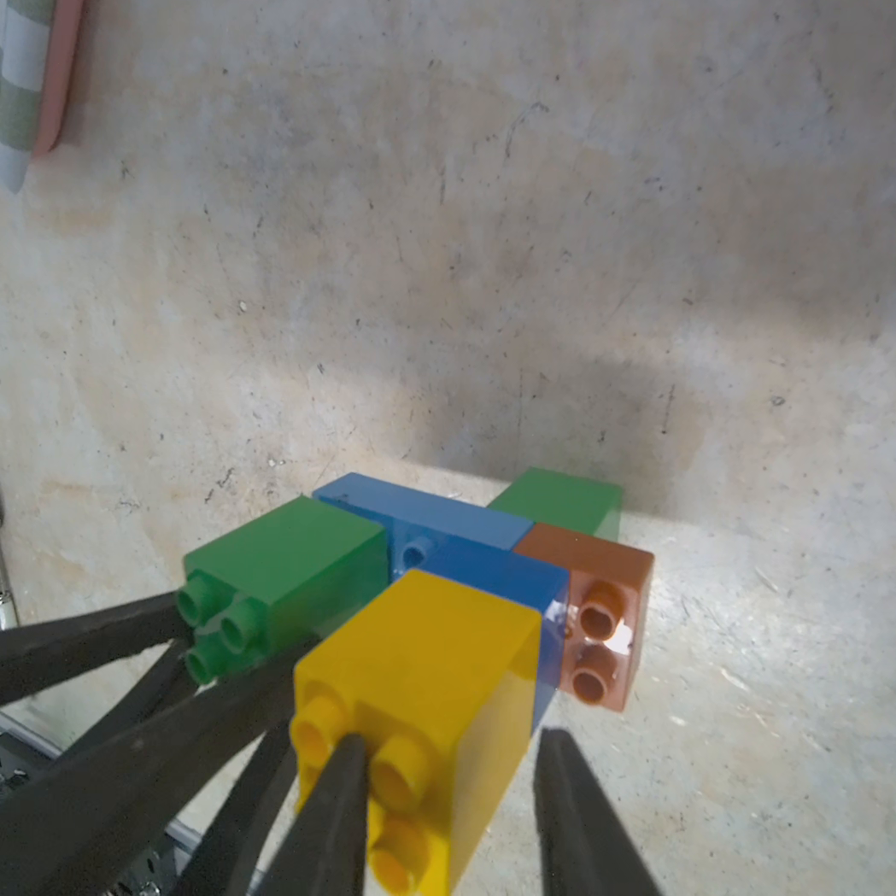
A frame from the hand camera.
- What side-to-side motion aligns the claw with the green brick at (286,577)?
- left 3.8 cm
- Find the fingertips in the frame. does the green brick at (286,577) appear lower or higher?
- higher
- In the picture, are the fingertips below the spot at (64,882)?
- no
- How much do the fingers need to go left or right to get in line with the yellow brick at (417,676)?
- left 0.8 cm
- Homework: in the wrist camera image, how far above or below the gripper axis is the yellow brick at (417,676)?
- up 1.2 cm
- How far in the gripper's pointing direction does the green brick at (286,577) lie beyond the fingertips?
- 3.1 cm
